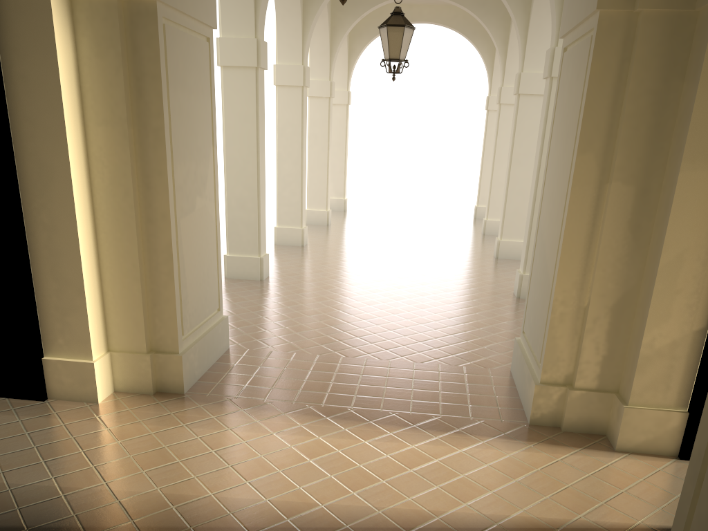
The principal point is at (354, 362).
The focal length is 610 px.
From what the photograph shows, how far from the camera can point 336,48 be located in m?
16.7

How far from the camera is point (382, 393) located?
21.3 ft

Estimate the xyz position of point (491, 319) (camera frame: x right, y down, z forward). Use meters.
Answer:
(2.12, -0.65, 9.37)

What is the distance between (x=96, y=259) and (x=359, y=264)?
25.3 ft

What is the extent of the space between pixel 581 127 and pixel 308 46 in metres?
10.3

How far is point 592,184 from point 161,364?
4.40 meters

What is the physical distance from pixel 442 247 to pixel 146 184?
425 inches

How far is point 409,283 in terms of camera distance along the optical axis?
11443 mm

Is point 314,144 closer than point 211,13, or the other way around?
point 211,13

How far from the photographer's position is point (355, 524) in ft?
14.1

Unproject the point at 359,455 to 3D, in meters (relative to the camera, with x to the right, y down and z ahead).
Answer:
(0.04, 0.80, 5.22)

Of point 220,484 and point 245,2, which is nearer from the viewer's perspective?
point 220,484

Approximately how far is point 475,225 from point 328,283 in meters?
10.0

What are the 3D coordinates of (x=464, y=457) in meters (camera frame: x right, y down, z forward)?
(0.96, 0.83, 5.26)

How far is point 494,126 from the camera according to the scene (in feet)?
66.9

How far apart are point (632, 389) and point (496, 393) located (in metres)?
1.59

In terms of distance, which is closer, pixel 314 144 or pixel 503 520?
pixel 503 520

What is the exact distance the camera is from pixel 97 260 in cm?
580

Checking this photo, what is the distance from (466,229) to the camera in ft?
61.3

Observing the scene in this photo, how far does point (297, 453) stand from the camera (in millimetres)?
5199

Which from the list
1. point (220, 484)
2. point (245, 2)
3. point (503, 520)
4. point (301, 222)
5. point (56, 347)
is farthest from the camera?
point (301, 222)

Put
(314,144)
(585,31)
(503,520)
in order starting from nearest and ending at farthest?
(503,520), (585,31), (314,144)

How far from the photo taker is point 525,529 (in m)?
4.31
